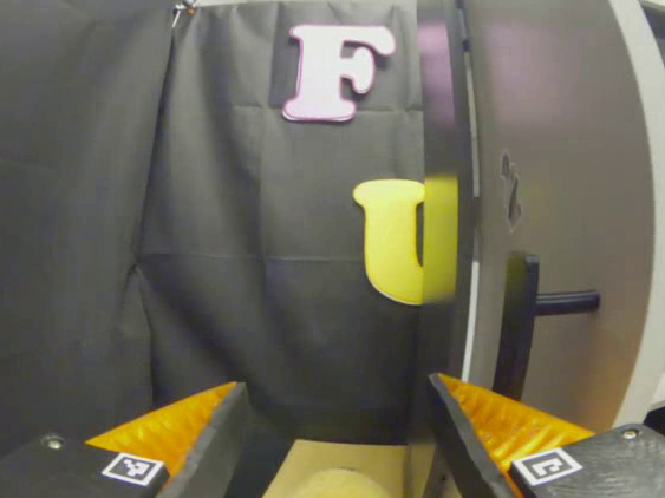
Which of these is closer to the viewer: the spot at pixel (139, 43) or the spot at pixel (37, 294)?
1. the spot at pixel (139, 43)
2. the spot at pixel (37, 294)
Answer:
2. the spot at pixel (37, 294)
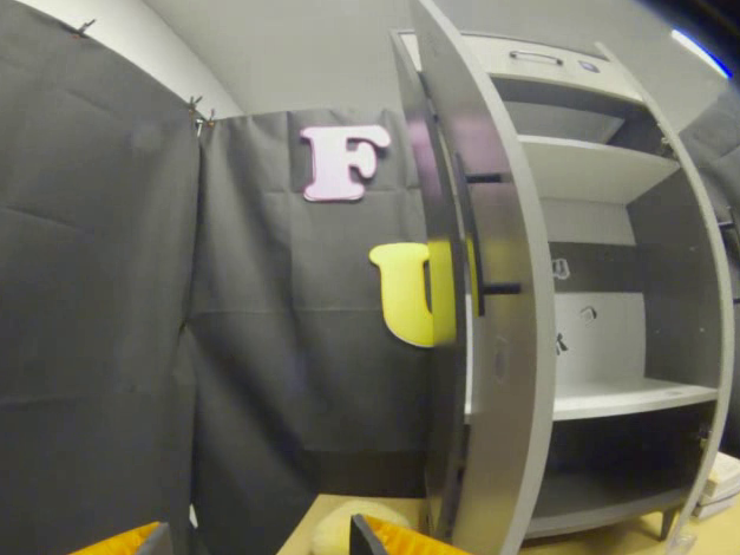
Which of these is closer to the viewer: the spot at pixel (335, 174) or the spot at pixel (393, 424)?
1. the spot at pixel (393, 424)
2. the spot at pixel (335, 174)
Answer:
1. the spot at pixel (393, 424)
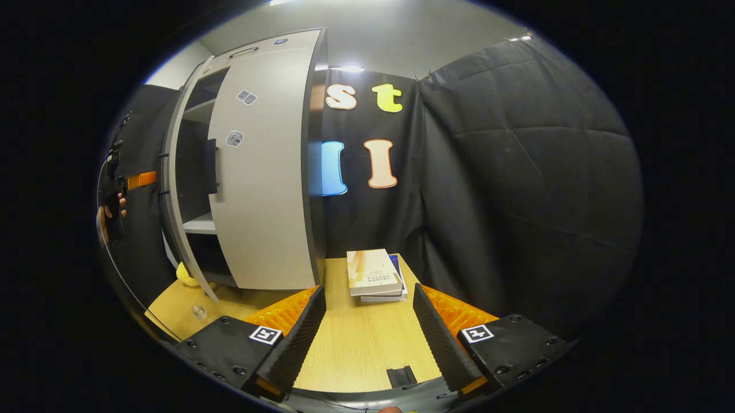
Which of these is closer to the viewer: the spot at pixel (245, 291) or the spot at pixel (486, 231)?
1. the spot at pixel (245, 291)
2. the spot at pixel (486, 231)
Answer:
1. the spot at pixel (245, 291)
